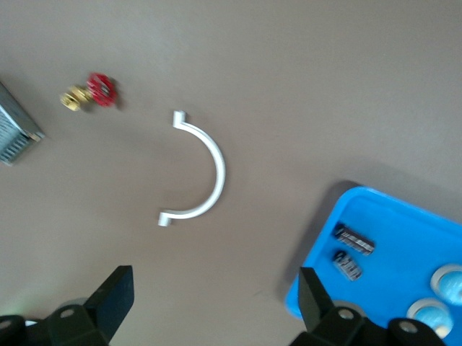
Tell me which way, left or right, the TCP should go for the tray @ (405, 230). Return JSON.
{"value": "right"}

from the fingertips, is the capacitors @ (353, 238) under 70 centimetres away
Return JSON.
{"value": true}

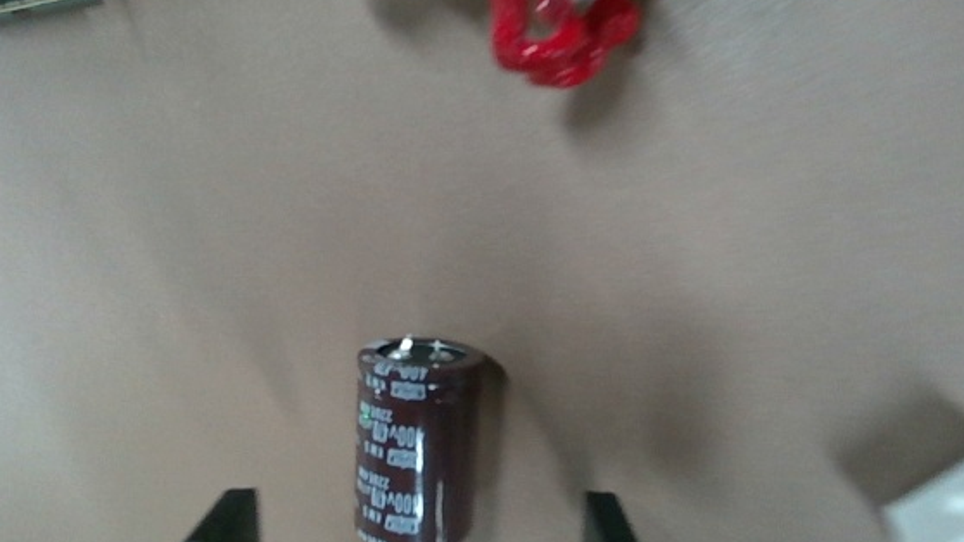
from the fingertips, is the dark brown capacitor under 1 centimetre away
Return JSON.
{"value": false}

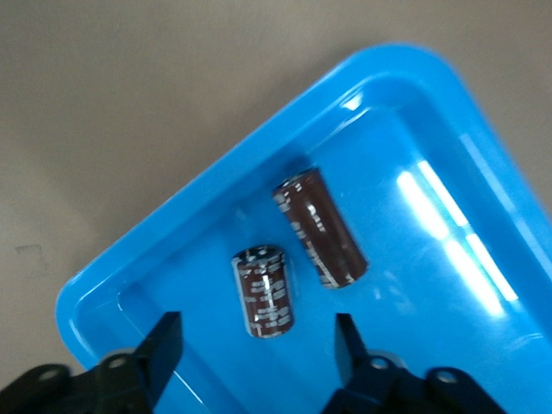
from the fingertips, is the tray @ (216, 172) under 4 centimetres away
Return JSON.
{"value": false}

